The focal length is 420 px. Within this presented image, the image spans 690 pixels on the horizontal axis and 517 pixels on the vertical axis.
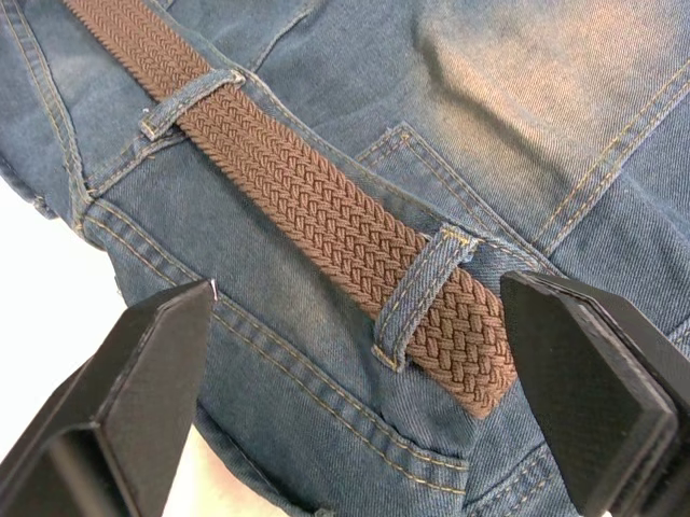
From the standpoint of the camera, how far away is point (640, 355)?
62 millimetres

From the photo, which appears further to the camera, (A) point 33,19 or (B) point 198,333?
(A) point 33,19

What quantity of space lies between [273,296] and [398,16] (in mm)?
142

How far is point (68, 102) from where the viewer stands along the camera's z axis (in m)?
0.196

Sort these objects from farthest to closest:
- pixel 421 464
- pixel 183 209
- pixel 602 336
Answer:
pixel 183 209 → pixel 421 464 → pixel 602 336

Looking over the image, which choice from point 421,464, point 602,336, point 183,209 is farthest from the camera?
point 183,209

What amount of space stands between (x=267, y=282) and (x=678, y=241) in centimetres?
14.3

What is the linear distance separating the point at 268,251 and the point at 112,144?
8.8cm

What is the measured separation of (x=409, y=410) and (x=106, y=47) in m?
0.211

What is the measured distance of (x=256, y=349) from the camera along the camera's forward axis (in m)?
0.146

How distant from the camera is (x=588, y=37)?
0.181 m

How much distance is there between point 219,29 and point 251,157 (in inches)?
3.47

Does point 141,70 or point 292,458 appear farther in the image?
point 141,70

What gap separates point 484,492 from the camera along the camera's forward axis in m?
0.123

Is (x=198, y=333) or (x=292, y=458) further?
(x=292, y=458)

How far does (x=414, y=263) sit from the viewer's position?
13.5cm

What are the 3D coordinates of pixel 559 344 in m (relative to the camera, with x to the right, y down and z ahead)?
(0.038, 0.016, 0.075)

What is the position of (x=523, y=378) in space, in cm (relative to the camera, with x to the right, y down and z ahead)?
(3.8, 2.7, 9.0)

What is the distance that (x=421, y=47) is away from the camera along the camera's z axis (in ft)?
0.614

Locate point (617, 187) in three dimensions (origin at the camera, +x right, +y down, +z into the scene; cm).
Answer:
(10.1, -2.5, 15.4)

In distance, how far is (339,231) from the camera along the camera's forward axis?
0.478 feet

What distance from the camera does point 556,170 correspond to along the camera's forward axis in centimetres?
15.9

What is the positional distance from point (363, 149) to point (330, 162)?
0.017m
